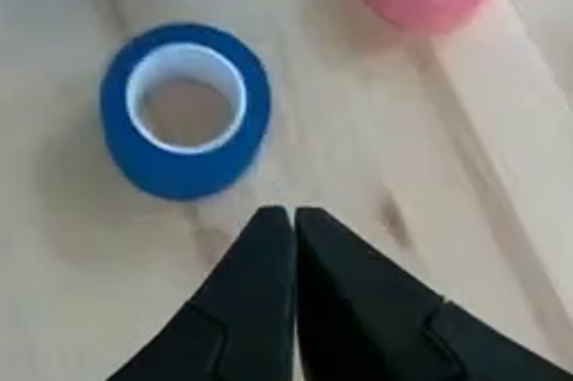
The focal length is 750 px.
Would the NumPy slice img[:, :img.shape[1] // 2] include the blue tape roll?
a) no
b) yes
b

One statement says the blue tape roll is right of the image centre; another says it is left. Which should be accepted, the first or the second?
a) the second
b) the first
a

